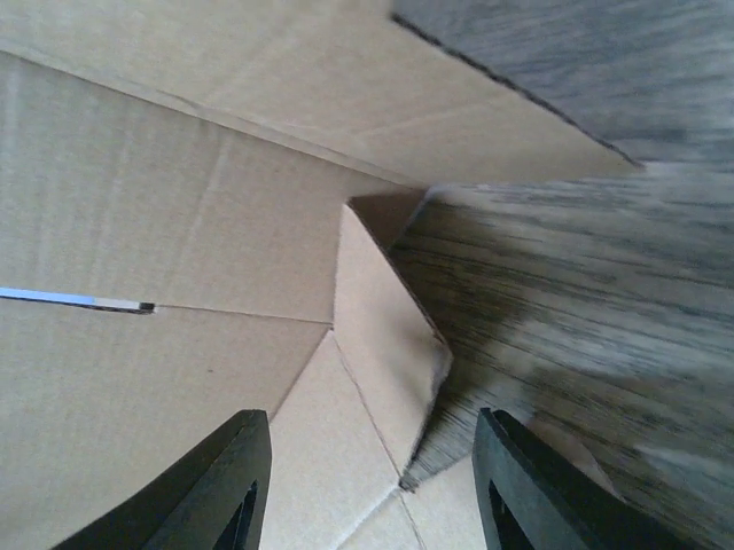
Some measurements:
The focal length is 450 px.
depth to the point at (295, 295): 14.9 centimetres
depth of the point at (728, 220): 7.4 centimetres
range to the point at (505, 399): 10.4 centimetres
